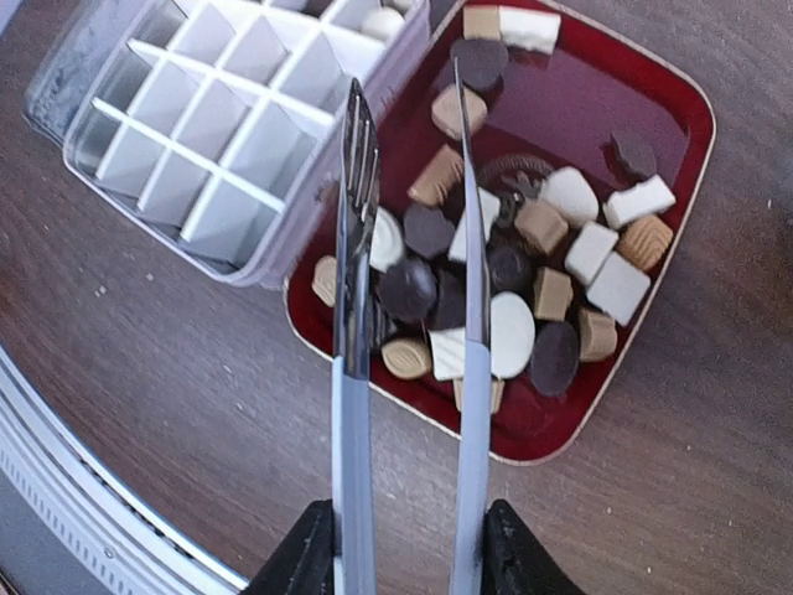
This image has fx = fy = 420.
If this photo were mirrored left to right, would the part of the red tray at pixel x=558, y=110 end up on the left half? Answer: Yes
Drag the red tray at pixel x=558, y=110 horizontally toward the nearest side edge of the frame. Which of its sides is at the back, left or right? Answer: Left
